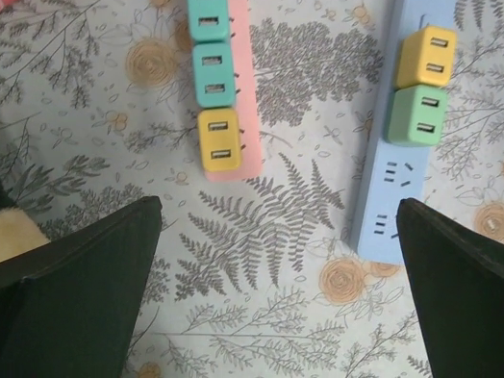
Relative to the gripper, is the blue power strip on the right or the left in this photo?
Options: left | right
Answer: right
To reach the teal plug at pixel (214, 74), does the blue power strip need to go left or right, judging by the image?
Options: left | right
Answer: left
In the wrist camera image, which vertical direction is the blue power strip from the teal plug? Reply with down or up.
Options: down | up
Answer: down
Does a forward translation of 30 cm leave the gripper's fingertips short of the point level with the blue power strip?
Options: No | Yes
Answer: No
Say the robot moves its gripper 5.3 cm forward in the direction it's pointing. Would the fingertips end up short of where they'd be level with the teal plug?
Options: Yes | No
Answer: Yes
